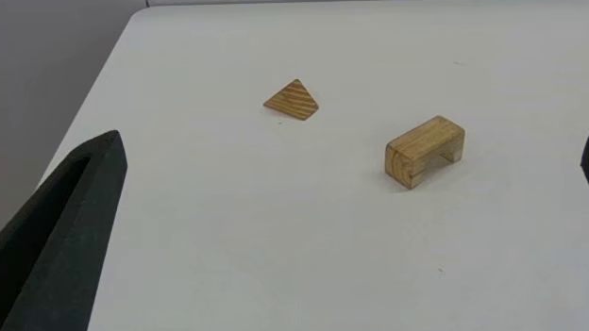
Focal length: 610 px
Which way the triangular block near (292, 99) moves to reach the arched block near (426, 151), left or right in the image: right.
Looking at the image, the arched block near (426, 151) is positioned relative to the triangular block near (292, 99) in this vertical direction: down.
